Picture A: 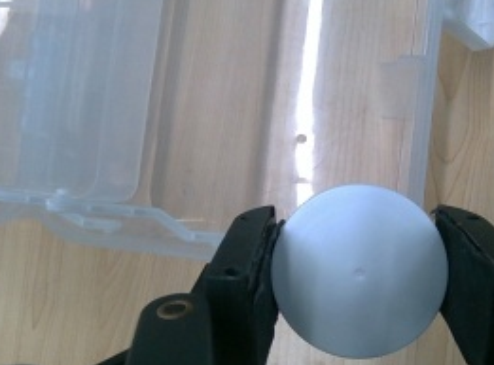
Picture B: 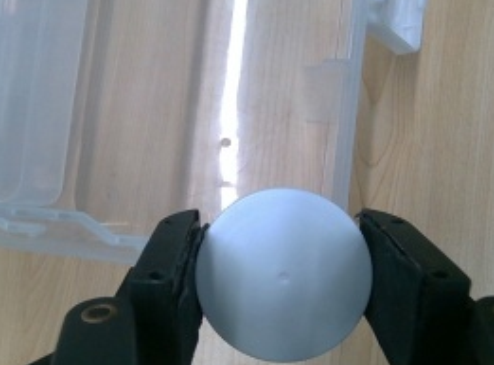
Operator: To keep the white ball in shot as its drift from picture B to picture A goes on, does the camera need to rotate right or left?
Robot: right
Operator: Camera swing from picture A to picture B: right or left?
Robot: right
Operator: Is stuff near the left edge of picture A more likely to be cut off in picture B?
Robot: yes
